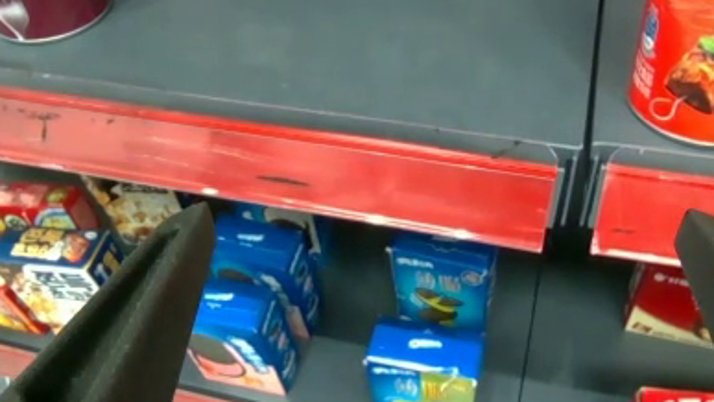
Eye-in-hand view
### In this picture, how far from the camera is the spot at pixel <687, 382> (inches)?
About 23 inches

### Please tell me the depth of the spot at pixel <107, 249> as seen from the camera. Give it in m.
About 0.61 metres

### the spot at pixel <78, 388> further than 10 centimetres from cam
No

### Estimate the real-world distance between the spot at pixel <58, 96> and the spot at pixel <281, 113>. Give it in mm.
About 120 millimetres

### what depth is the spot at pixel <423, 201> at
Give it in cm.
About 28 centimetres

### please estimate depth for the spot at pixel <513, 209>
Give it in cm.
About 27 centimetres

